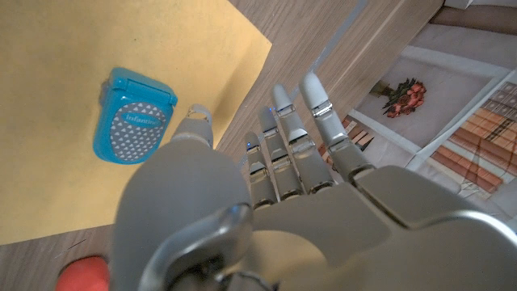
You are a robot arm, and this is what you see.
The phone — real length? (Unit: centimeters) About 8.1 cm.
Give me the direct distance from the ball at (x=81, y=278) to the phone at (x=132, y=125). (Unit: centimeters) About 23.1 cm.
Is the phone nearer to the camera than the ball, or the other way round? The phone.
